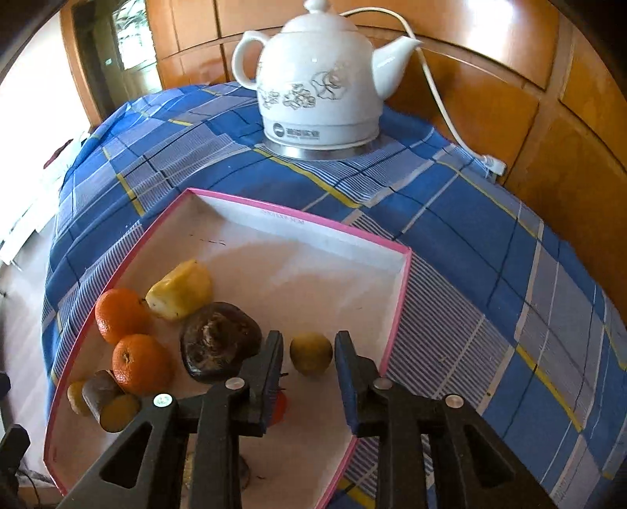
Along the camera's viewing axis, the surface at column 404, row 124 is 302 millimetres out.
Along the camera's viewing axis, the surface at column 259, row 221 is 181 millimetres out.
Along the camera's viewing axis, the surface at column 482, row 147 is 247 millimetres out.
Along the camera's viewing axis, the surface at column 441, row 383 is 128 millimetres out.
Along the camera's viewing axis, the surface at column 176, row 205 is 179 millimetres out.
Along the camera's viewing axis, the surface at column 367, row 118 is 216 millimetres out.
